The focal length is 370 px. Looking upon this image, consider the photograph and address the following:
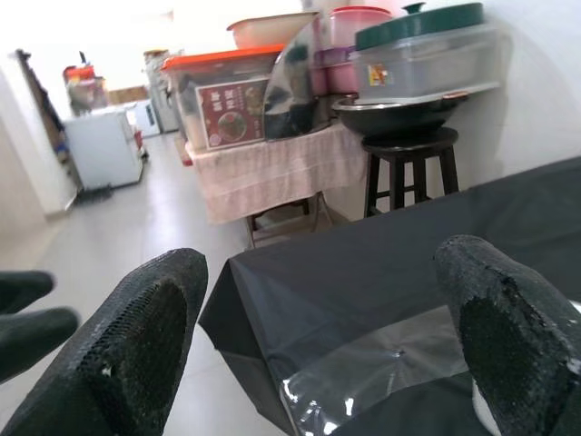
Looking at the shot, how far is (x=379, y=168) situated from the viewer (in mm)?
1165

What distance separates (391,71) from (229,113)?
0.47 meters

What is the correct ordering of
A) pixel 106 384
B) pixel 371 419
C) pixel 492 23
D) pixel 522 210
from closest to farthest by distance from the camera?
pixel 106 384 → pixel 371 419 → pixel 522 210 → pixel 492 23

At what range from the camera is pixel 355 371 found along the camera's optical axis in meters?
0.27

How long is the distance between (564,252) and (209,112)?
0.94 metres

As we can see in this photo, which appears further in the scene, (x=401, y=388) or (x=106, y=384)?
(x=401, y=388)

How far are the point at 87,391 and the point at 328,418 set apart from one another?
21.6cm

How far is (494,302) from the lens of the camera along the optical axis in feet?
0.24

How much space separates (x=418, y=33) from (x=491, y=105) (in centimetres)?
28.7

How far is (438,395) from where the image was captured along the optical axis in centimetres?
24.1

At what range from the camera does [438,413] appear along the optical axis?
0.753 ft

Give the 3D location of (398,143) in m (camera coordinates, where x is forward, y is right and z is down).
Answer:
(0.963, 0.280, -0.184)

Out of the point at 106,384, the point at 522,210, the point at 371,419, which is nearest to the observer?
the point at 106,384

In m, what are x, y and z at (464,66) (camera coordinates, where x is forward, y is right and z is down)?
(0.877, 0.415, -0.350)

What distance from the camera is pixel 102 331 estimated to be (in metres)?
0.07

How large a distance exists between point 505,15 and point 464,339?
103.0cm

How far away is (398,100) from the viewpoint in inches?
35.68

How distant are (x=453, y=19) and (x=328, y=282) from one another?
2.459ft

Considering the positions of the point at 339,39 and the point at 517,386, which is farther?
the point at 339,39

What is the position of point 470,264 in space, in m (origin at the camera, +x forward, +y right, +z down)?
(0.084, 0.041, 0.012)

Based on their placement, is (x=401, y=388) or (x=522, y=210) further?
(x=522, y=210)

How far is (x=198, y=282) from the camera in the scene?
0.09 metres

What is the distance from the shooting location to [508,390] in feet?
0.23
